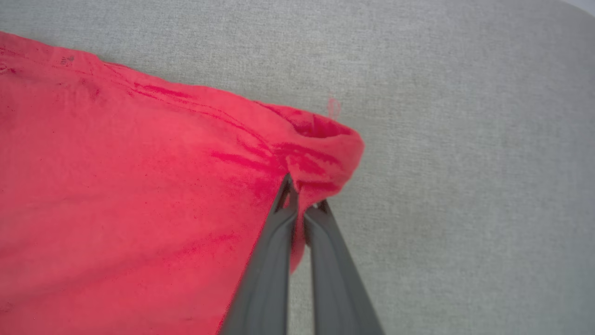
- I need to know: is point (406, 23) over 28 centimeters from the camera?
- no
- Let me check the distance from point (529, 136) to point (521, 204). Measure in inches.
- ~2.6 inches
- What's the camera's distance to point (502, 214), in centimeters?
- The camera is 19.3 centimeters from point (502, 214).
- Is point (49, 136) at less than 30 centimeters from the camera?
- yes
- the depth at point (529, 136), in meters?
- Maybe 0.203 meters.
